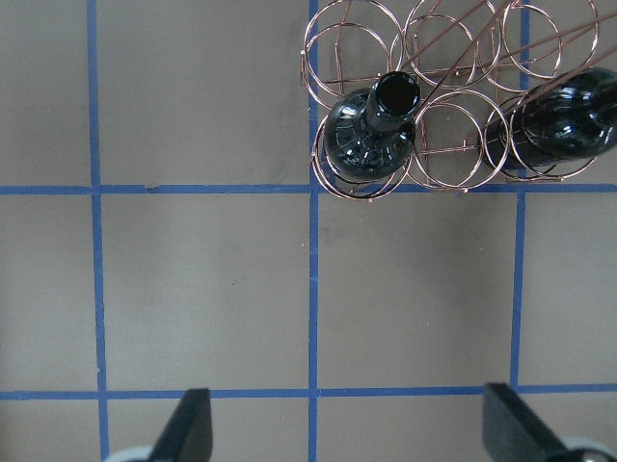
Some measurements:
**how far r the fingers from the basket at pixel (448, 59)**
441 millimetres.

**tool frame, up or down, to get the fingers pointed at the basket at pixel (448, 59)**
Up.

